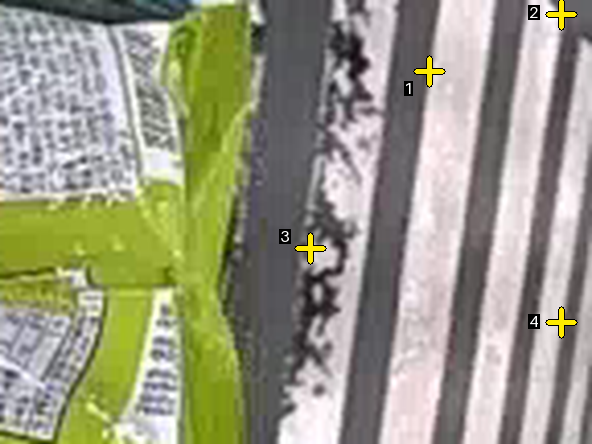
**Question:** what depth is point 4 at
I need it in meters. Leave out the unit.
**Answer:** 5.18

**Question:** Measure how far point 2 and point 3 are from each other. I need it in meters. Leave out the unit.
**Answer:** 2.41

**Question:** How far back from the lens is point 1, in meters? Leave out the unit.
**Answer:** 3.10

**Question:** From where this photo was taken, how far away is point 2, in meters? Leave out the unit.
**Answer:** 4.40

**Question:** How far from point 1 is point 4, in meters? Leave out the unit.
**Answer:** 2.51

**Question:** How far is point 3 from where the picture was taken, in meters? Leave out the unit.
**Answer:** 2.50

